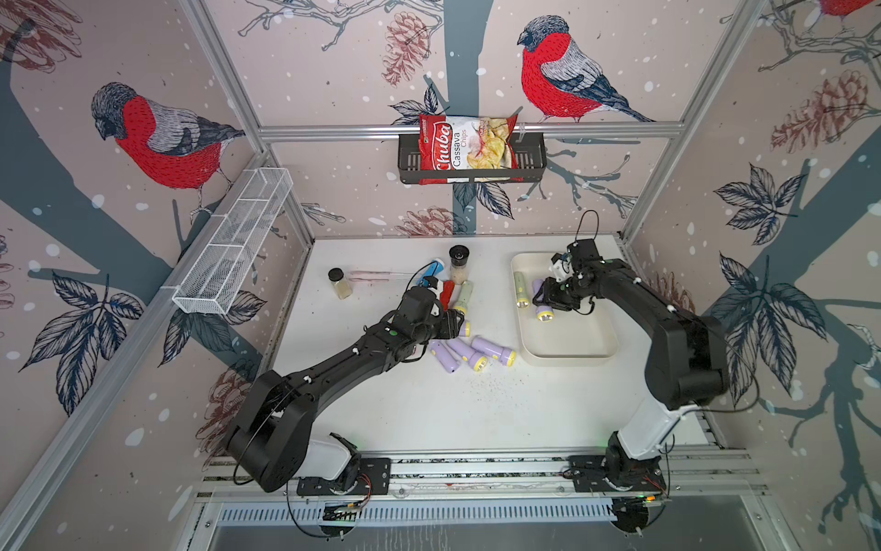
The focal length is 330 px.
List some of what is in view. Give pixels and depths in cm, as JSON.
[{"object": "glass spice grinder black cap", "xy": [459, 254], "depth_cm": 102.4}, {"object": "white wire mesh shelf", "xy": [209, 284], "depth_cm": 71.1}, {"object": "aluminium frame profile", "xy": [527, 132], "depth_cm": 92.1}, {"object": "red cassava chips bag", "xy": [446, 142], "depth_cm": 88.5}]
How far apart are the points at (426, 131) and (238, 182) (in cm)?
51.2
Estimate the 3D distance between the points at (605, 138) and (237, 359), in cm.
120.8
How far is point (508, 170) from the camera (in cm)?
89.6
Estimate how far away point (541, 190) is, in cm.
114.4
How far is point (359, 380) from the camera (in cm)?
54.4
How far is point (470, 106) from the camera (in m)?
0.931
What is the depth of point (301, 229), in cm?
121.2
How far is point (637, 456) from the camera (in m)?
0.627
